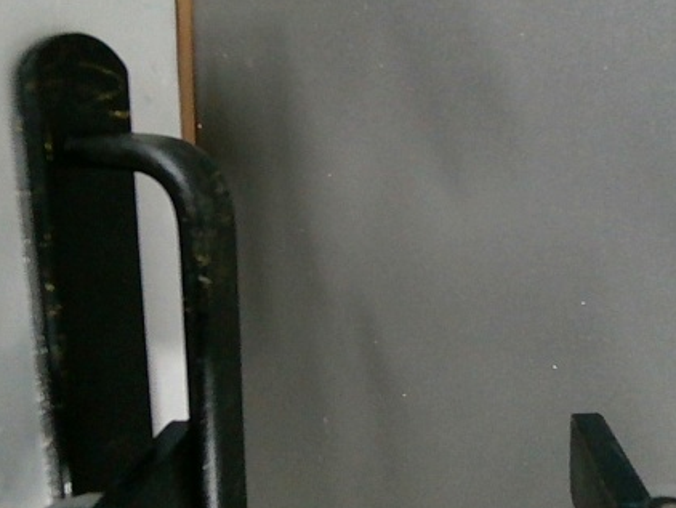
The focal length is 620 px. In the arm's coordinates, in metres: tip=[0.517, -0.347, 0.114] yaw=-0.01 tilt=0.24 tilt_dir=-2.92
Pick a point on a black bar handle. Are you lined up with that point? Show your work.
Black bar handle: pixel (210, 311)
Going straight down, the gripper lands at: (472, 319)
Gap right in the picture ≈ -0.026 m
Gap up in the picture ≈ 0.049 m
Picture right, in the arm's axes = (cos(yaw), sin(yaw)) = (cos(-0.01), sin(-0.01)) = (1.000, -0.010)
Picture up, in the arm's axes = (-sin(yaw), cos(yaw)) = (0.010, 1.000)
Move = gap right * picture right + gap up * picture up = -0.026 * (1.000, -0.010) + 0.049 * (0.010, 1.000) = (-0.026, 0.049) m
New position = tip + move = (0.517, -0.347) + (-0.026, 0.049) = (0.491, -0.298) m
Length of the move = sqrt((-0.026)^2 + 0.049^2) = 0.055 m
Lined up (within 0.02 m)? 0.055 >= 0.02, so no
